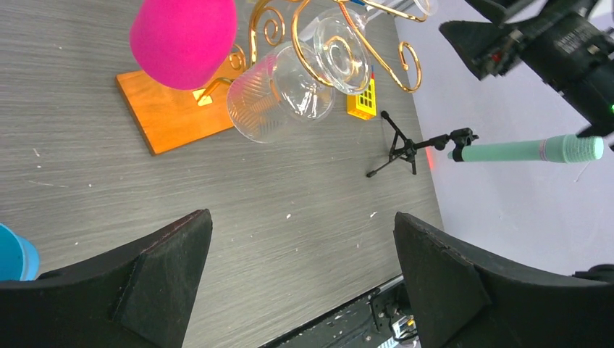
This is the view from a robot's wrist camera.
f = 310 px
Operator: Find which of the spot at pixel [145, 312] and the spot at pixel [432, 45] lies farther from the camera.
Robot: spot at pixel [432, 45]
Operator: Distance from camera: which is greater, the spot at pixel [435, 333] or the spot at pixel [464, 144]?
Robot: spot at pixel [464, 144]
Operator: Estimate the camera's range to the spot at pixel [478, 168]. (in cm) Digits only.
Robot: 83.4
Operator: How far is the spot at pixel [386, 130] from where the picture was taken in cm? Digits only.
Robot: 80.5
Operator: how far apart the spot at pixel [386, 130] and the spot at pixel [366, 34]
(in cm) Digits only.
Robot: 27.2
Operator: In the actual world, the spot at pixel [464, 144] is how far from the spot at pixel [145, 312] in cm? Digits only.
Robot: 64.3
